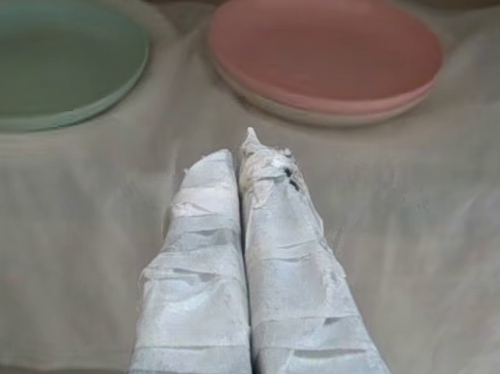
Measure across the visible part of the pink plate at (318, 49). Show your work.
Physical span ~ 18.6 cm
Endpoints: (208, 37), (442, 63)
Span in pixels = sqrt((442 - 208)**2 + (63 - 37)**2) = 235 px
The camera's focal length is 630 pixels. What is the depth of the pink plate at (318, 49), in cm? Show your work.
Depth = focal length * physical span / span in pixels = 630 * 18.6 / 235 = 49.9 cm
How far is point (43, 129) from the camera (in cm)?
47.0
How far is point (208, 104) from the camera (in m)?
0.49
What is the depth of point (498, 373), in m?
0.55
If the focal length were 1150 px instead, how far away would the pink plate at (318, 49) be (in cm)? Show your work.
Depth = focal length * physical span / span in pixels = 1150 * 18.6 / 235 = 91.0 cm
